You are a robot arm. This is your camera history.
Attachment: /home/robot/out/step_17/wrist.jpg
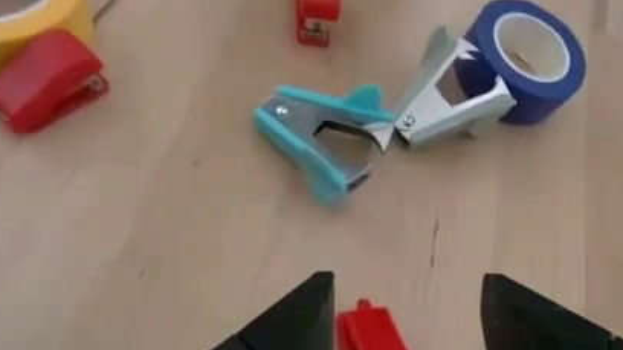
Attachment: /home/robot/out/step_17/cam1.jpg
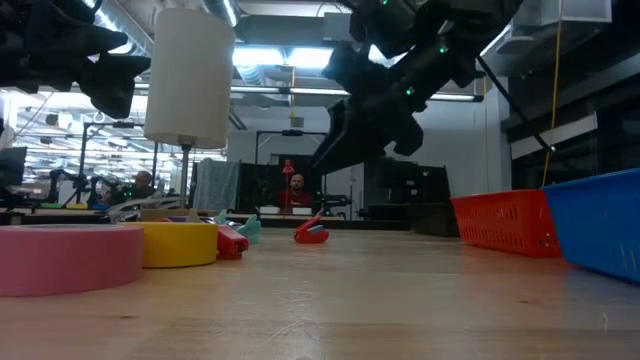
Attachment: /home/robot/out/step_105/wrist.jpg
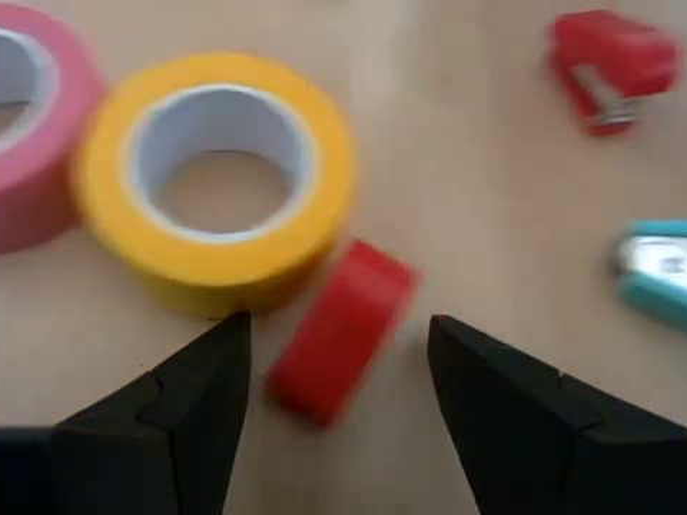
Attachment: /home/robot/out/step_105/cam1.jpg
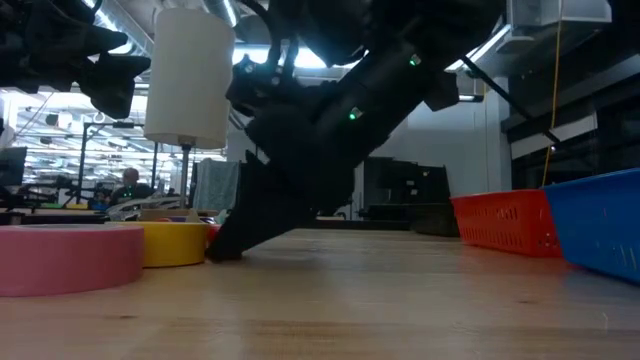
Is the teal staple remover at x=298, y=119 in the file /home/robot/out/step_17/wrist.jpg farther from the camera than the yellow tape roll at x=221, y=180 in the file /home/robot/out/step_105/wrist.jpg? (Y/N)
Y
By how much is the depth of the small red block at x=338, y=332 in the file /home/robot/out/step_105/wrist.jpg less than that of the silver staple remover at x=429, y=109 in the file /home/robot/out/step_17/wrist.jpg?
12.6 centimetres
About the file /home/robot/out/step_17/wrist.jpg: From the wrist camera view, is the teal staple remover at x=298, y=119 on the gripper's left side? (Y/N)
Y
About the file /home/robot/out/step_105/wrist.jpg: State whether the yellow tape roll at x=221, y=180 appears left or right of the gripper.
left
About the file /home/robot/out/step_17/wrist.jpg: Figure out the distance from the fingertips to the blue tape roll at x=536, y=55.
about 18.3 centimetres
